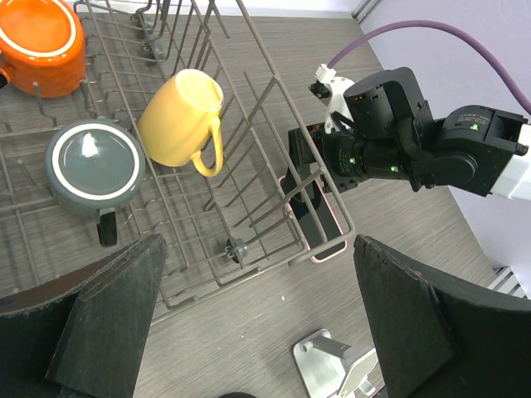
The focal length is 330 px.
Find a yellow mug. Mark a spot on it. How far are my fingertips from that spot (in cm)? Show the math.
Where the fingertips would meet: at (259, 240), depth ≈ 14.9 cm
Yellow mug: at (182, 116), depth ≈ 34.3 cm
Forward = object depth - fingertip depth = 34.3 - 14.9 = 19.4 cm
Right of the fingertips ≈ -8.5 cm
Down from the fingertips ≈ -10.7 cm
Distance = √(forward² + right² + down²) = √(19.4² + (-8.5)² + (-10.7)²) = 23.7 cm
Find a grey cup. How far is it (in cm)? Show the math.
Location: (95, 166)
Opposite edges: (59, 130), (128, 201)
Size in pixels = √((128 - 59)² + (201 - 130)²) = 99 px
Physical size ≈ 8.4 cm
Depth = focal length · physical size / size in pixels = 330 · 8.4 / 99 = 28.0 cm
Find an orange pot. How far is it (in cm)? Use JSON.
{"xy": [37, 37], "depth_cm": 32.2}
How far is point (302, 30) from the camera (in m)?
0.710
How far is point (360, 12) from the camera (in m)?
0.840
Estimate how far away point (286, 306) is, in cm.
47.0
